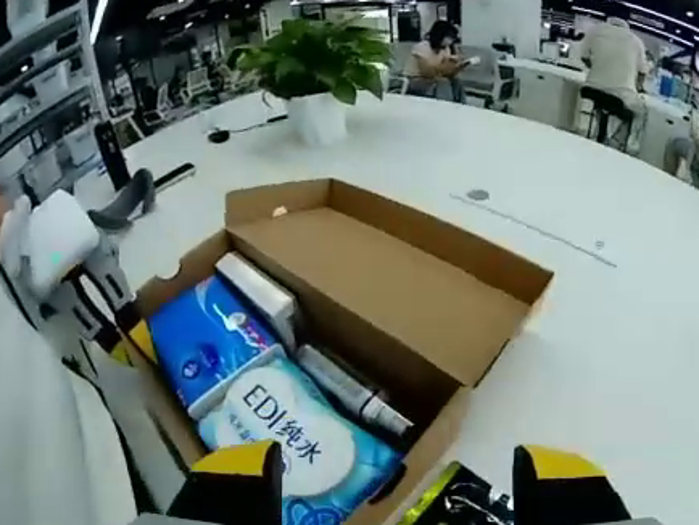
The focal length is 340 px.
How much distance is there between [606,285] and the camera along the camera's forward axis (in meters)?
0.335

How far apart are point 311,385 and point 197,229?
40.3 centimetres

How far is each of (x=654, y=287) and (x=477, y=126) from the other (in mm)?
637

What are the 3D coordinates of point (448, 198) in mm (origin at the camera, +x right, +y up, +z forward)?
(154, 103, 517)

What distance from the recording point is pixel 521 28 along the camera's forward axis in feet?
11.104

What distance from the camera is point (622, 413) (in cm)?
21.2

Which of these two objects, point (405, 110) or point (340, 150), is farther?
point (405, 110)

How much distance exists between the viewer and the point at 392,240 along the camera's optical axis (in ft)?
1.212

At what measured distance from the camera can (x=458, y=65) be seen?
8.076ft

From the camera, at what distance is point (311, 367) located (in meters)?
0.270

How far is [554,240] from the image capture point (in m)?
0.413

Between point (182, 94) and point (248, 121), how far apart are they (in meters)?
4.587

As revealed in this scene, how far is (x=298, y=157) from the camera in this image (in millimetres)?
729

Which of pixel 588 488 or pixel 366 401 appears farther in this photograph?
pixel 366 401

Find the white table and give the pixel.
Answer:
(682, 322)

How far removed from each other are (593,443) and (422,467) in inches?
6.34

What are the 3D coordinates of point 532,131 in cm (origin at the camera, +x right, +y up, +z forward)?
(48.6, 37.5, 78.8)
